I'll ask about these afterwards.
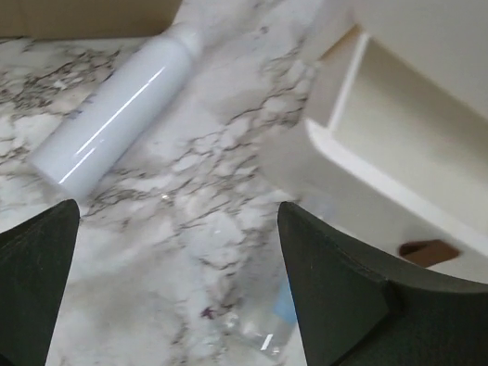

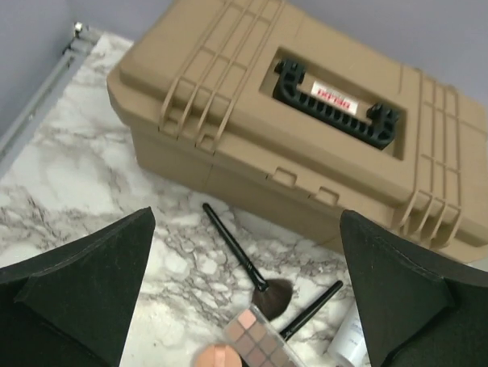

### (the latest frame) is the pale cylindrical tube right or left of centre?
right

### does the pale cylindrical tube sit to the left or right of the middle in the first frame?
left

